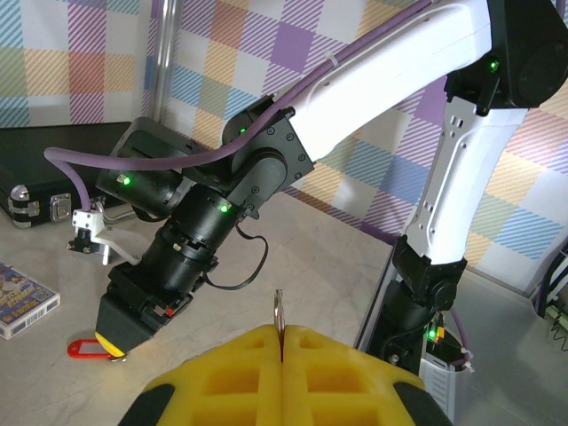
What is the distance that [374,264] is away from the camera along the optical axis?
0.664 metres

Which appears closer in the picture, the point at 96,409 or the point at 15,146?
the point at 96,409

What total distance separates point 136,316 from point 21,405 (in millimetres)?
120

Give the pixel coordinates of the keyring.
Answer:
[278, 320]

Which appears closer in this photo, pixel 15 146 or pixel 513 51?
pixel 513 51

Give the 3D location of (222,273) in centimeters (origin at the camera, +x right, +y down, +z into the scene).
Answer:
(-8.4, 8.9, 51.9)

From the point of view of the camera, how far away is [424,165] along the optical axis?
0.746m

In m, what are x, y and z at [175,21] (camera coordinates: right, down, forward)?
(-0.262, -0.487, 0.874)

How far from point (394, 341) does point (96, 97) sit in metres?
0.809

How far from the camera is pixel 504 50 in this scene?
28.0 centimetres

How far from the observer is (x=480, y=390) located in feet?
1.530

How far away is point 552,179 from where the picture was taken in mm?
649

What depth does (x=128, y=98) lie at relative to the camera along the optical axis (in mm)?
896

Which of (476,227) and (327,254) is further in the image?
(476,227)

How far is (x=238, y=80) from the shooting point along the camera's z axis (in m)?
0.872

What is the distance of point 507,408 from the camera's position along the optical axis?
17.77 inches

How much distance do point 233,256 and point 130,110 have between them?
0.591 m

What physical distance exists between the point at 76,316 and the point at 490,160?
48.2 centimetres
